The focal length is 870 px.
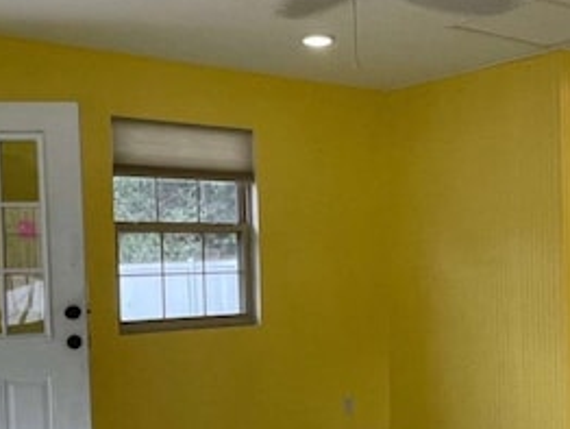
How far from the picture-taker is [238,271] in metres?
5.27

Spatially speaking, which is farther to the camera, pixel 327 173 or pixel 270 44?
pixel 327 173

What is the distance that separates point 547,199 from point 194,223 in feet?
6.53

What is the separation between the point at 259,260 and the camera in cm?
524

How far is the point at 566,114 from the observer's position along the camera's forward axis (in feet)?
15.3

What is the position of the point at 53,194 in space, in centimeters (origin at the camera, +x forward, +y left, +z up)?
(425, 103, 7)

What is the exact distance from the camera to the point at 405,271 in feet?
18.4

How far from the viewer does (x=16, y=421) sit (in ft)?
13.7

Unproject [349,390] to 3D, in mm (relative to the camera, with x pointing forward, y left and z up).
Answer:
(5556, -411, -1135)

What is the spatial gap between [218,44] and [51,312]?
156 centimetres

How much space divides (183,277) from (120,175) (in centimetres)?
66

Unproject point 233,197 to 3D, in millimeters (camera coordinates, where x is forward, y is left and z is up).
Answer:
(5289, 282, 93)

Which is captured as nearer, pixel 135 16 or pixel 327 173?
pixel 135 16

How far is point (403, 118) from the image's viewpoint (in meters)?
5.66

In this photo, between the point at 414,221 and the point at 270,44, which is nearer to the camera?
the point at 270,44

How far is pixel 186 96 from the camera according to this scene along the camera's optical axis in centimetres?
507

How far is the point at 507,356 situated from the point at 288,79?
6.94ft

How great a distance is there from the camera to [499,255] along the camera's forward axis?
4.97 m

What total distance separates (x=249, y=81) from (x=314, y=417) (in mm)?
2055

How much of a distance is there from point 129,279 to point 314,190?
1276mm

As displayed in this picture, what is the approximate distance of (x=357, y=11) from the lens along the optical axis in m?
4.01
